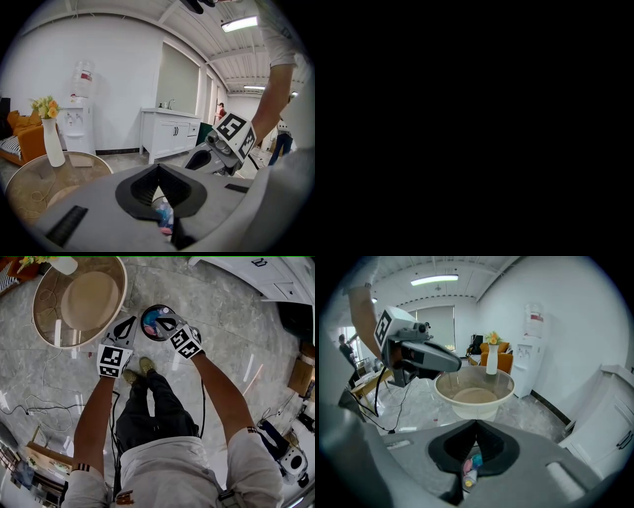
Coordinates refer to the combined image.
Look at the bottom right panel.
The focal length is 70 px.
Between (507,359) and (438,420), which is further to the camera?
(507,359)

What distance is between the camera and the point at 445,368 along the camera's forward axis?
0.111m

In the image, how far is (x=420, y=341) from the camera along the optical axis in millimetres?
120

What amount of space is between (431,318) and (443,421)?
13.740ft

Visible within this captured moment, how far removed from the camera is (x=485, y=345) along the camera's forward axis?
244.7 cm

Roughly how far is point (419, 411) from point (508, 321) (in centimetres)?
239.9

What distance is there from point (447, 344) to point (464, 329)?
1084 millimetres

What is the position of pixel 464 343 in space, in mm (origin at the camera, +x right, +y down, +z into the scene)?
(-669, -1962, 3465)

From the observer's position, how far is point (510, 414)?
0.823m

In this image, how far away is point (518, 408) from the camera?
896 millimetres

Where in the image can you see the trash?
(471, 467)

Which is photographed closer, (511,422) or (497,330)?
(511,422)

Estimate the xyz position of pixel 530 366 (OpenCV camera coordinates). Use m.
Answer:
(0.693, -0.192, 0.837)

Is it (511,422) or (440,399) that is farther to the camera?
(440,399)

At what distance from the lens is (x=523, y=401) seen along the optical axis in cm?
100.5

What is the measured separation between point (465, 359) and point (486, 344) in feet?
5.610

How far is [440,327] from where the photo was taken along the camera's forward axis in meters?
2.839

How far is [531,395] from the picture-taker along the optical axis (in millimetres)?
1130
